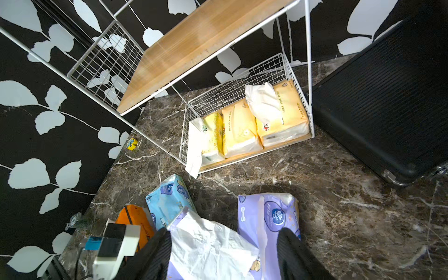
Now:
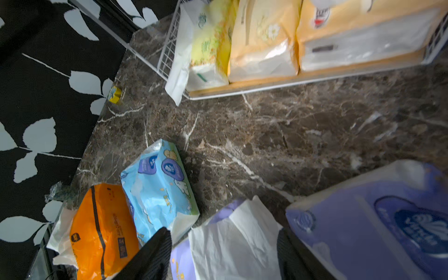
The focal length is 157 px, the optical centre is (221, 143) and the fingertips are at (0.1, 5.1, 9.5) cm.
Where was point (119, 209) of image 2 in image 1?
[144, 220]
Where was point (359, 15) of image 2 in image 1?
[280, 125]
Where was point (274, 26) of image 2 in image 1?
[246, 130]
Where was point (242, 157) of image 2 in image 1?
[224, 183]
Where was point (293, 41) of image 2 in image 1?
[257, 136]
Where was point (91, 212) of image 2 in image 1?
[127, 221]
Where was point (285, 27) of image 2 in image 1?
[251, 130]
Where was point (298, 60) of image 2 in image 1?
[261, 143]
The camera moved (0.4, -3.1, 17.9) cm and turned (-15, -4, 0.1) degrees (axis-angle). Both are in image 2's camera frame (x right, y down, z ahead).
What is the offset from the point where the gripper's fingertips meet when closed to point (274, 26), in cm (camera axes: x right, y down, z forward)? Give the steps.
Match in image 1: (246, 130)
Lens distortion: small, but non-square pixels can throw off triangulation
Depth by eye: about 15.9 cm
Right of the camera: about 5.4 cm
Down from the camera: about -11.1 cm
From the fingertips = (right, down, depth) - fingertips = (5.4, -11.1, 15.9) - (0.1, 5.1, 9.5) = (5.3, -16.2, 6.4) cm
Would the fingertips close on that exact spot? no
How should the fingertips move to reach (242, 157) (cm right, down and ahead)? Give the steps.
Match in image 1: (224, 183)
Lens distortion: small, but non-square pixels can throw off triangulation
Depth by eye: about 21.7 cm
Right of the camera = (x - centre x) * depth / focal length = (242 - 221) * 21.7 / 157 = 2.9 cm
Down from the camera = (y - centre y) * depth / focal length = (157 - 143) * 21.7 / 157 = 1.9 cm
From the fingertips = (right, down, depth) - fingertips = (2.9, 1.9, 21.7) - (0.1, 5.1, 9.5) = (2.8, -3.2, 12.2) cm
Would the fingertips close on that exact spot? no
